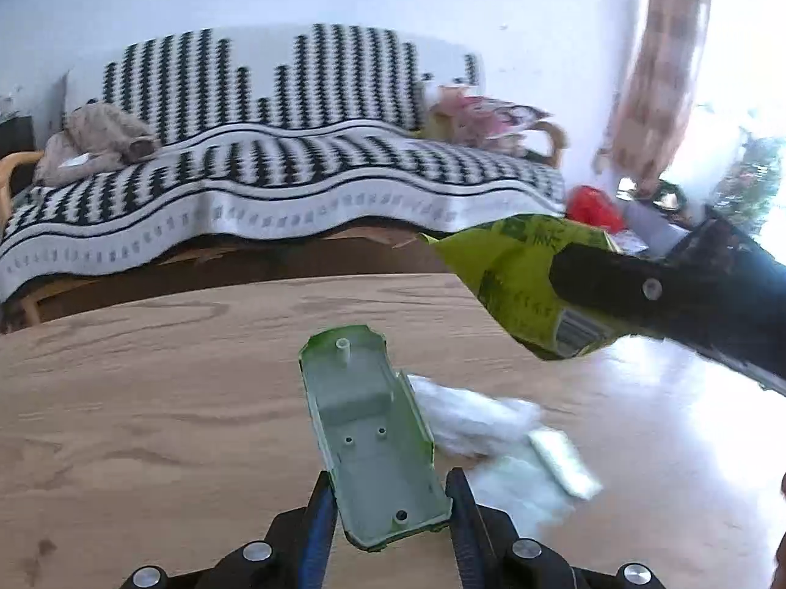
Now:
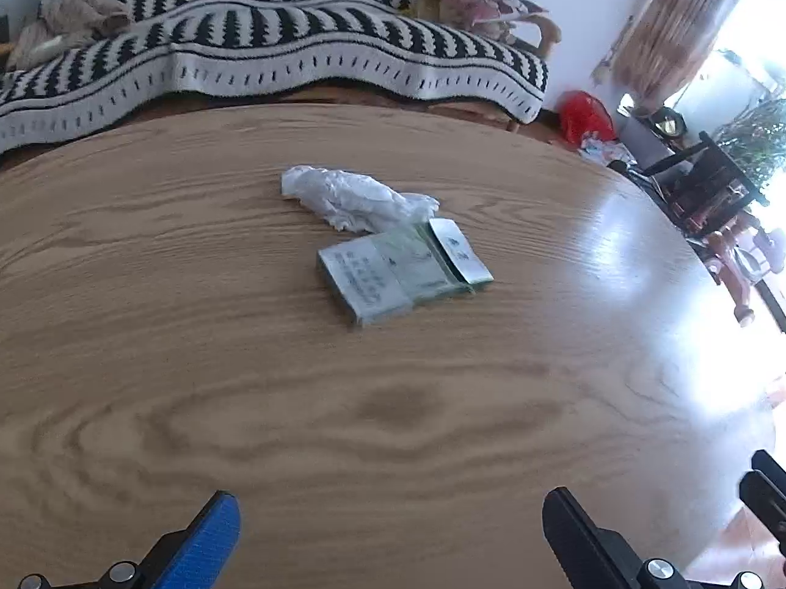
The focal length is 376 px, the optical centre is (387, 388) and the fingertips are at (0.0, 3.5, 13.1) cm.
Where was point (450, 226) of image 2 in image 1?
[558, 439]
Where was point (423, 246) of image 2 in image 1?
[539, 468]
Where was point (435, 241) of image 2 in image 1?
[547, 457]
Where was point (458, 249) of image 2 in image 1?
[568, 462]
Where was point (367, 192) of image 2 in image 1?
[479, 414]
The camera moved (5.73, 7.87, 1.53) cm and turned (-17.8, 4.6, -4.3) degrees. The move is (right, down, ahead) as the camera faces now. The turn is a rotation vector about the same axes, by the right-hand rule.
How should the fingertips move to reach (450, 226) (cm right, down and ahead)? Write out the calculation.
Match in image 1: (558, 439)
Lens distortion: too large to triangulate
Depth ≈ 24.5 cm
Right of the camera ≈ 4.4 cm
Down from the camera ≈ -11.5 cm
Offset = (right, down, depth) - fingertips = (4.4, -11.5, 24.5) - (0.0, 3.5, 13.1) = (4.4, -15.0, 11.4) cm
Would the fingertips close on that exact spot? no
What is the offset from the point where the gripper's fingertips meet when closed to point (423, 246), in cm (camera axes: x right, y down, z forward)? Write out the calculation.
Match in image 1: (539, 468)
Lens distortion: too large to triangulate
Depth ≈ 23.3 cm
Right of the camera ≈ 2.3 cm
Down from the camera ≈ -9.3 cm
Offset = (right, down, depth) - fingertips = (2.3, -9.3, 23.3) - (0.0, 3.5, 13.1) = (2.3, -12.8, 10.2) cm
Would the fingertips close on that exact spot? no
